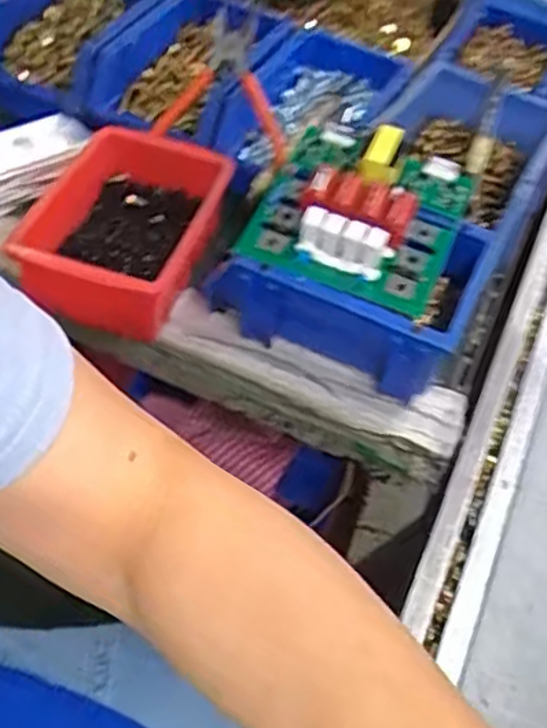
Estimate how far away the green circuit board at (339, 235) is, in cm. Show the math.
Opposite edges: (271, 184), (450, 250)
True size ≈ 11.6 cm
Size in the image = √((450 - 271)² + (250 - 184)²) = 191 px
Focal length ≈ 780 px
Depth = focal length × true size / size in the image = 780 × 11.6 / 191 = 47.4 cm
